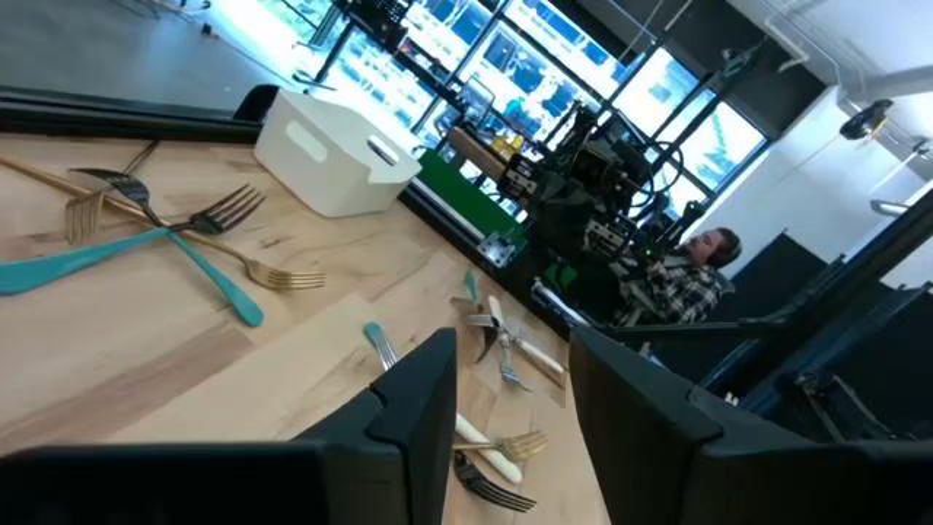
Q1. From the fingertips, how would one move along the gripper's axes to arrive at the white handle at column 471, row 435 in m? Format: JSON Count right and down and forward as positive.
A1. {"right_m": -0.011, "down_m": 0.204, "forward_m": 0.218}

Q2. How much do the fingers need to go left or right to get in line with the fork at column 519, row 446 in m? Format: JSON Positive means right.
A2. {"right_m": 0.033}

Q3. depth from camera for the fork at column 519, row 446
Report lengths in m. Format: JSON
A3. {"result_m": 0.429}

